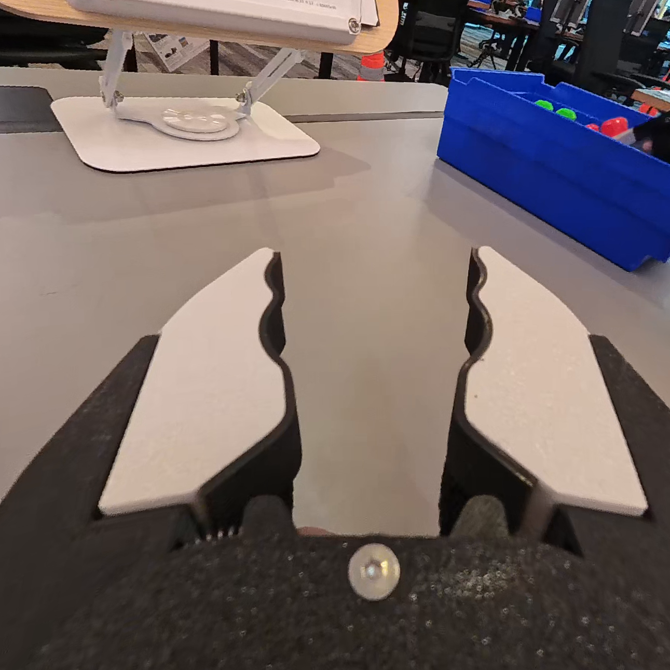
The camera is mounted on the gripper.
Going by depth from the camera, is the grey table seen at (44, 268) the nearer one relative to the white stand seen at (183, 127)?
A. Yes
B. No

A.

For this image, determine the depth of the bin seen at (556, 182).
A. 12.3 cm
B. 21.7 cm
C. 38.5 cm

C.

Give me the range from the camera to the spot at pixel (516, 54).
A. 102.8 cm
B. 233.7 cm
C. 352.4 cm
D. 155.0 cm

C.

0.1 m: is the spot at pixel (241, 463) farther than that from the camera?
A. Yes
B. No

B.

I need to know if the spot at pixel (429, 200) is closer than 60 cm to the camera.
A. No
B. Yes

B.

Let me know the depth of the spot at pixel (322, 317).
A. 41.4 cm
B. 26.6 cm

B.

